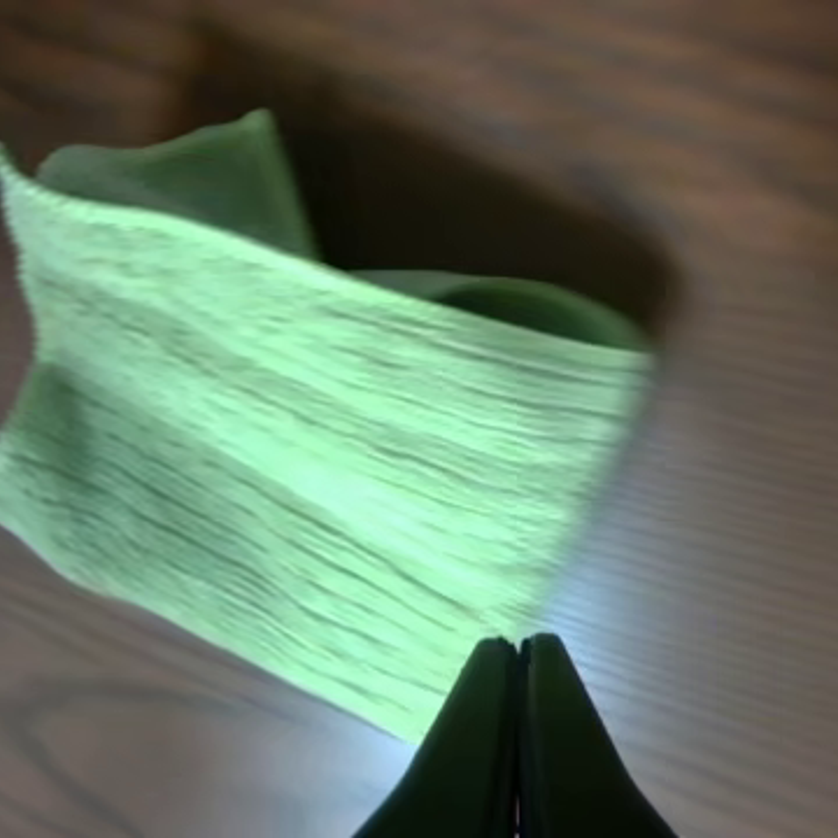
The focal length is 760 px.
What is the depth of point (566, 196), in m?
0.199
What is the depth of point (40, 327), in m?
0.191
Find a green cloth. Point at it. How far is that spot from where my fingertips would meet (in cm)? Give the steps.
Where the fingertips would meet: pixel (508, 693), depth ~ 9.5 cm
Green cloth: pixel (301, 455), depth ~ 18.2 cm
Ahead = object depth - fingertip depth = 18.2 - 9.5 = 8.7 cm
Right of the fingertips ~ -5.0 cm
Down from the fingertips ~ -2.5 cm
Total distance = sqrt(ahead**2 + right**2 + down**2) = sqrt(8.7**2 + (-5.0)**2 + (-2.5)**2) = 10.3 cm
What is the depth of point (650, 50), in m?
0.187
